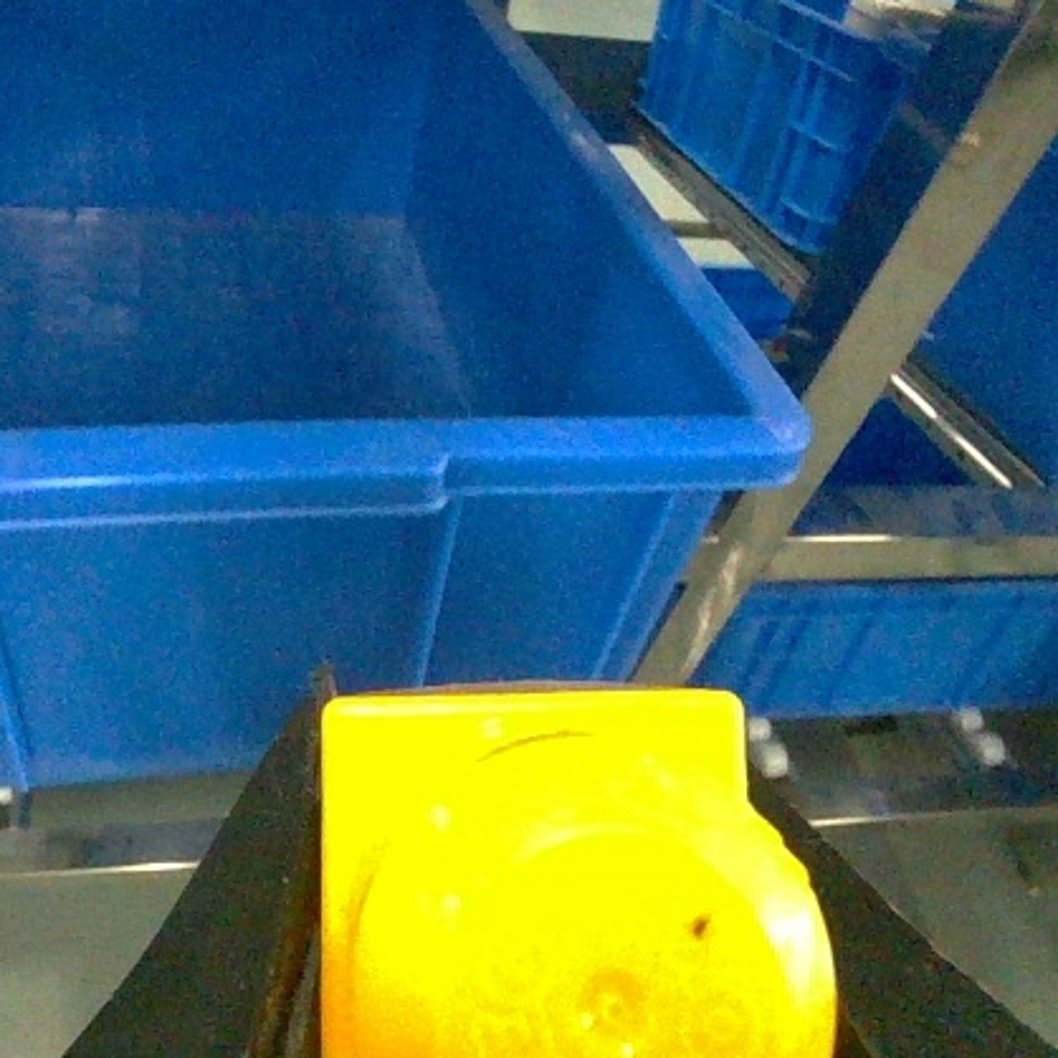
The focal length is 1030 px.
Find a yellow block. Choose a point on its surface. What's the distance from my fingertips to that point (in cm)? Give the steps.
Where the fingertips would meet: pixel (489, 747), depth ≈ 10.0 cm
Yellow block: pixel (553, 917), depth ≈ 6.0 cm
Forward = object depth - fingertip depth = 6.0 - 10.0 = -4.0 cm
Right of the fingertips ≈ 0.0 cm
Down from the fingertips ≈ 0.1 cm
Distance = √(forward² + right² + down²) = √((-4.0)² + 0.0² + 0.1²) = 4.0 cm
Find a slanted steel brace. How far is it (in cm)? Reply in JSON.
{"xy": [882, 287], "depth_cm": 41.5}
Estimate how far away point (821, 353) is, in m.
0.444
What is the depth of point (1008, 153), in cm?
38.1
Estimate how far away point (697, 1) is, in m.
0.889
